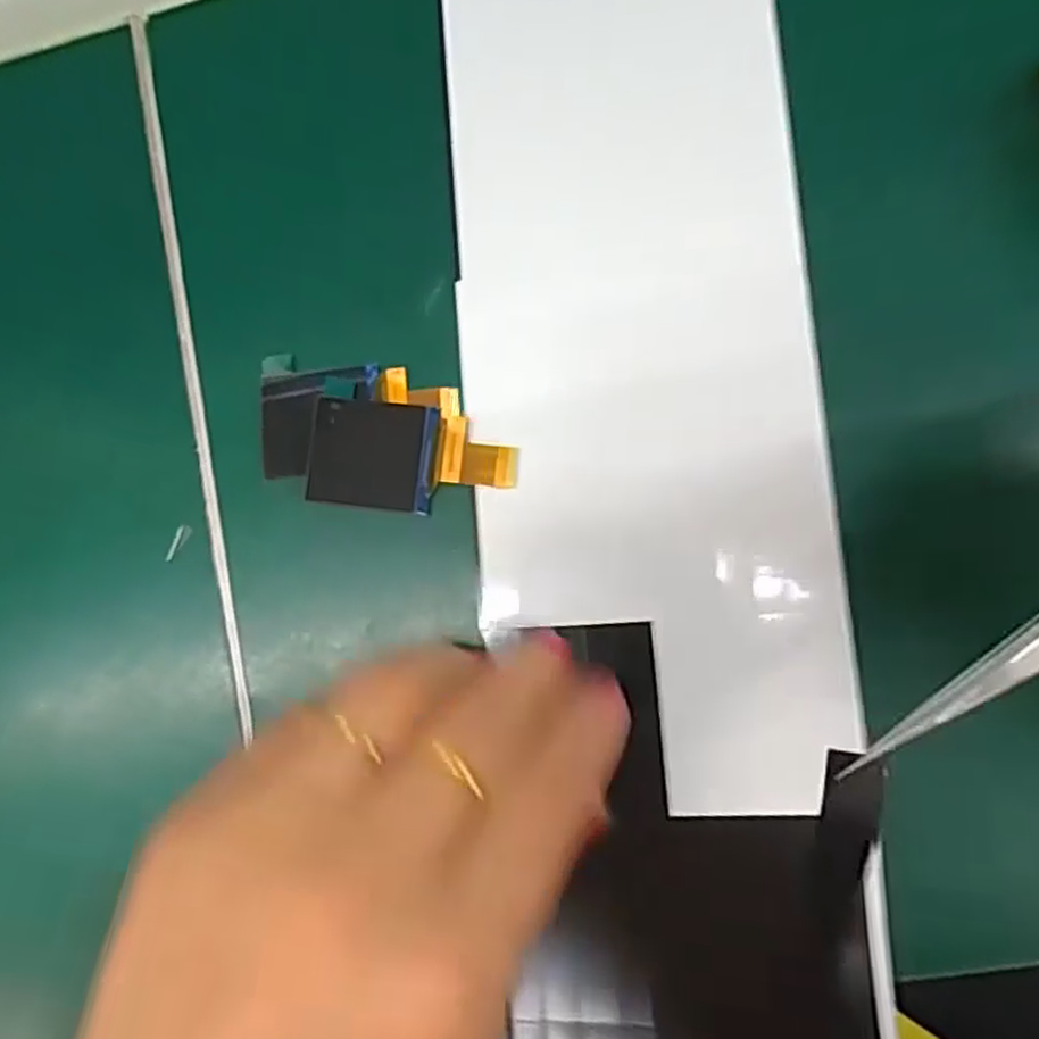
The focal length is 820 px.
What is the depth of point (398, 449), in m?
0.206
